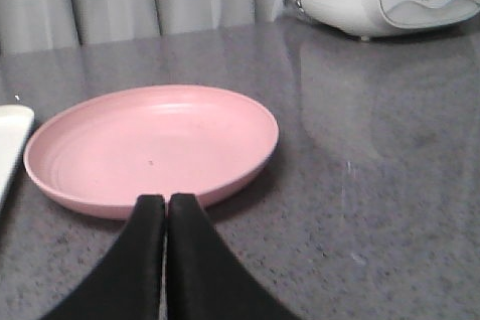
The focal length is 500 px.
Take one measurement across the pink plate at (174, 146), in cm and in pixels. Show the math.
Physical size ≈ 19.0 cm
Edge pixels: (26, 168), (278, 131)
Size in pixels = sqrt((278 - 26)^2 + (168 - 131)^2) = 255 px
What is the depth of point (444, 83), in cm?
50.0
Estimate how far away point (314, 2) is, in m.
0.698
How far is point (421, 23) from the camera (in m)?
0.608
